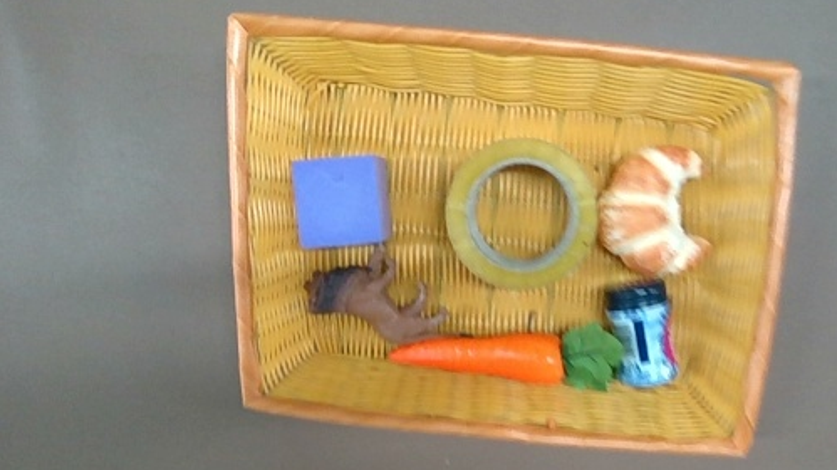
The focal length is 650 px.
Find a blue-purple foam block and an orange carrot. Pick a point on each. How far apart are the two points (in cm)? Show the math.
Blue-purple foam block: at (341, 192), depth ~ 46.1 cm
Orange carrot: at (527, 358), depth ~ 51.9 cm
Gap across the image ~ 18.0 cm
Depth gap = 51.9 - 46.1 = 5.8 cm
Distance = sqrt(gap across the image**2 + depth gap**2) = sqrt(18.0**2 + 5.8**2) = 18.9 cm
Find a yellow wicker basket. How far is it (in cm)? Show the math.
Pixel: (418, 98)
Edges: (233, 214), (781, 260)
Size in pixels = sqrt((781 - 233)**2 + (260 - 214)**2) = 550 px
True size ~ 39.7 cm
Distance = focal length * true size / size in pixels = 650 * 39.7 / 550 = 46.9 cm
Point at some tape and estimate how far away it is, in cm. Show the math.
Pixel: (504, 271)
Edges: (447, 214), (596, 214)
Size in pixels = 596 - 447 = 149 px
True size ~ 11.1 cm
Distance = focal length * true size / size in pixels = 650 * 11.1 / 149 = 48.4 cm
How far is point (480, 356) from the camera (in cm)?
52.4
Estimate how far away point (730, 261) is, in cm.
50.7
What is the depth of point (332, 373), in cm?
52.6
